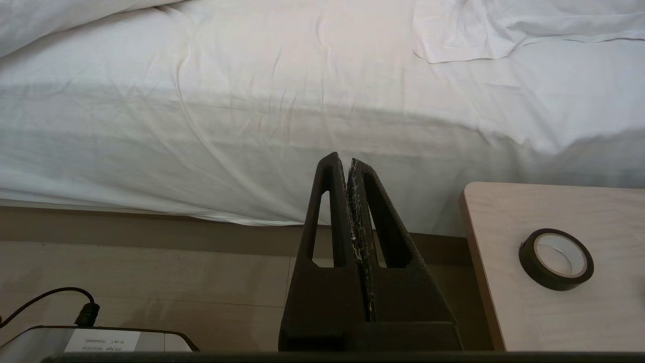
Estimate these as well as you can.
**Find the distance between the light wooden bedside table seen at (x=555, y=302) and the camera. Answer in millimeters. Return JSON.**
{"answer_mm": 283}

**Tell me the distance from the viewpoint to the spot at (x=300, y=56). Answer in millimeters. Return JSON.**
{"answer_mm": 389}

**Measure the spot at (x=611, y=325) to the light wooden bedside table seen at (x=555, y=302), straight line. Answer in millimeters. Return JSON.**
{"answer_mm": 44}

